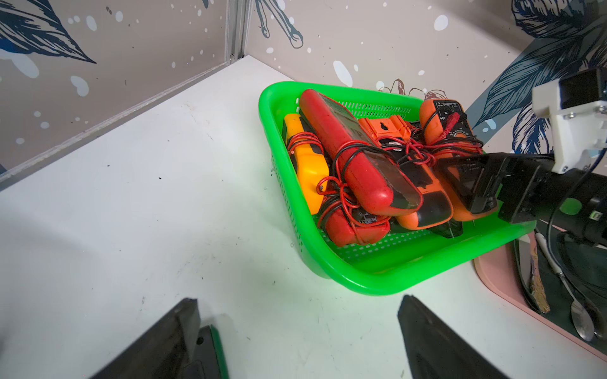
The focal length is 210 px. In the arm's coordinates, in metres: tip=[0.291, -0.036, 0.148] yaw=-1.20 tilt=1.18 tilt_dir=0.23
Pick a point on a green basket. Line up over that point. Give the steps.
Green basket: pixel (374, 275)
Spot straight below the gripper: (250, 339)
Offset right in the picture: about 0.076 m
Offset up in the picture: about 0.033 m
Picture right, in the arm's axes = (cos(yaw), sin(yaw)) = (cos(-1.20), sin(-1.20)) = (0.362, -0.932)
Picture up, in the arm's axes = (-sin(yaw), cos(yaw)) = (0.932, 0.362)
Move = offset right * picture right + offset up * picture up = 0.076 * (0.362, -0.932) + 0.033 * (0.932, 0.362) = (0.058, -0.059) m
Goal = tip + move = (0.291, -0.036) + (0.058, -0.059) = (0.349, -0.095) m
Distance to move = sqrt(0.058^2 + (-0.059)^2) = 0.083 m
Lined up before moving (within 0.02 m)? 0.083 >= 0.02, so no
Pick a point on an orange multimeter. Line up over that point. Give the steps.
Orange multimeter: pixel (390, 129)
Spot straight below the gripper: (250, 339)
Offset right in the picture: about 0.163 m
Offset up in the picture: about 0.245 m
Picture right, in the arm's axes = (cos(yaw), sin(yaw)) = (cos(-1.20), sin(-1.20)) = (0.362, -0.932)
Picture up, in the arm's axes = (-sin(yaw), cos(yaw)) = (0.932, 0.362)
Move = offset right * picture right + offset up * picture up = 0.163 * (0.362, -0.932) + 0.245 * (0.932, 0.362) = (0.287, -0.063) m
Goal = tip + move = (0.291, -0.036) + (0.287, -0.063) = (0.578, -0.099) m
Distance to move = sqrt(0.287^2 + (-0.063)^2) = 0.294 m
Lined up before moving (within 0.02 m)? 0.294 >= 0.02, so no
